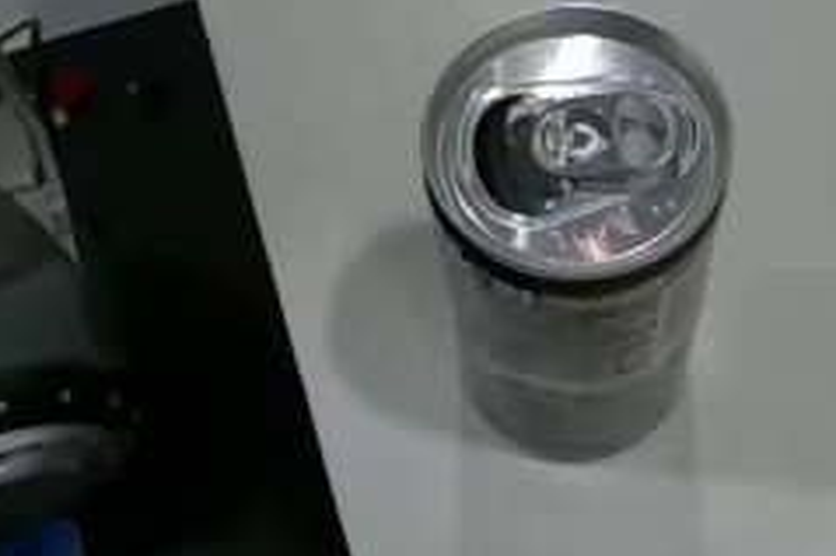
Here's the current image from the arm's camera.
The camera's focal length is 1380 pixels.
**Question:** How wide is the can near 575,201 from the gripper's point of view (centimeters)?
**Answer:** That'd be about 5 cm.

